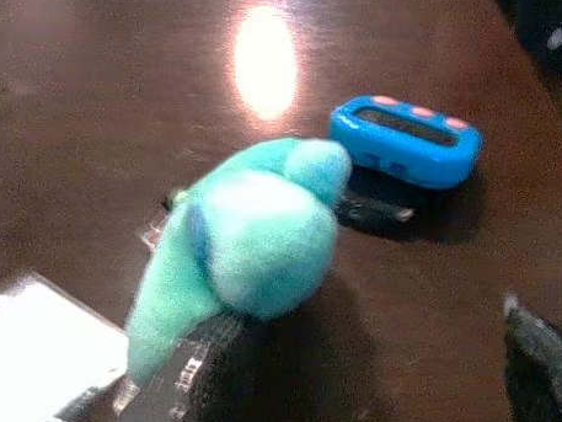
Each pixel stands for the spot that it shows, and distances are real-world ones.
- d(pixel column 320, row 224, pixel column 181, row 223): 32 mm
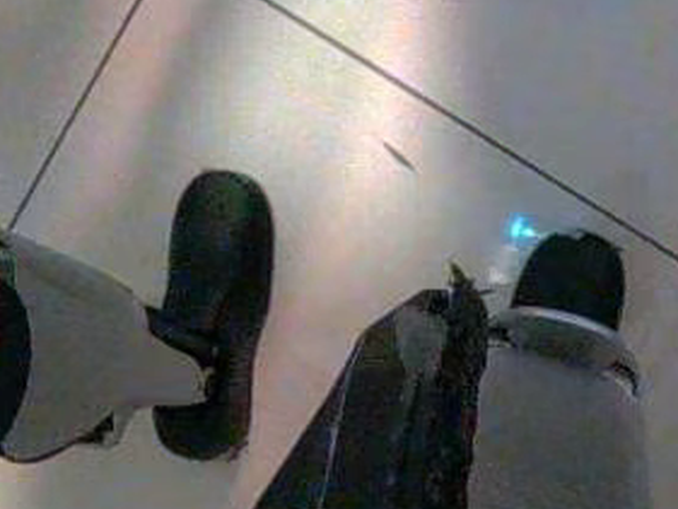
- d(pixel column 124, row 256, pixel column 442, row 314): 641 mm
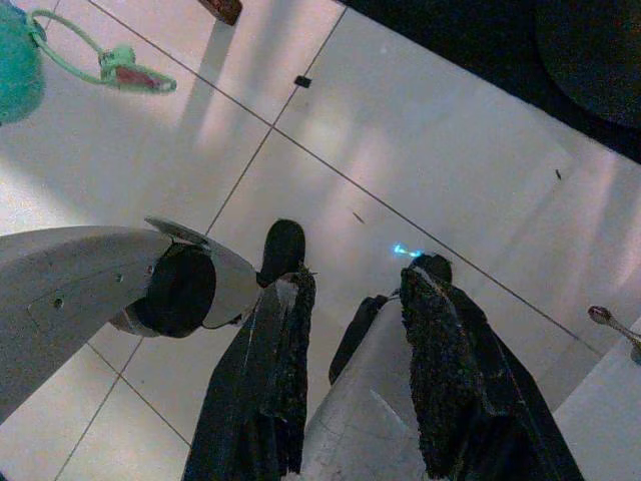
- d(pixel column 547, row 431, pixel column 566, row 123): 649 mm
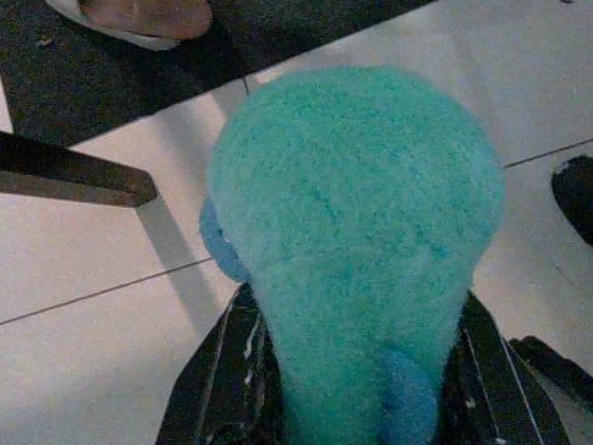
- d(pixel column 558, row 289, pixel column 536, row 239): 63 mm
